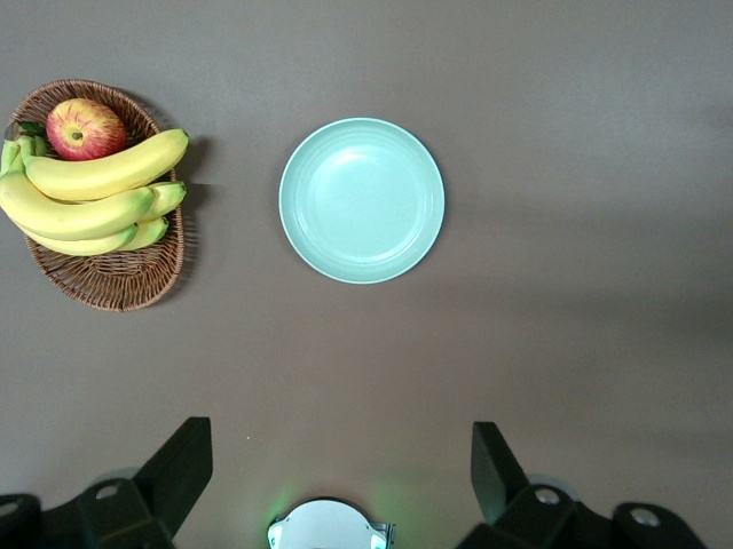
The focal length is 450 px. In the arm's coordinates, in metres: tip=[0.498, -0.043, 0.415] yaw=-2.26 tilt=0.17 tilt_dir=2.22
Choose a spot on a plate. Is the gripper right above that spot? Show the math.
Plate: at (362, 197)
Where the gripper would land: (374, 245)
Error right in the image ≈ -0.014 m
Error up in the image ≈ 0.061 m
Image right, in the arm's axes = (cos(yaw), sin(yaw)) = (cos(-2.26), sin(-2.26)) = (-0.636, -0.772)
Image up, in the arm's axes = (-sin(yaw), cos(yaw)) = (0.772, -0.636)
Move = error right × image right + error up × image up = -0.014 × (-0.636, -0.772) + 0.061 × (0.772, -0.636) = (0.056, -0.028) m
New position = tip + move = (0.498, -0.043) + (0.056, -0.028) = (0.554, -0.071) m
Distance to move = √(0.056² + (-0.028)²) = 0.063 m
Lined up (within 0.02 m)? 0.063 ≥ 0.02, so no
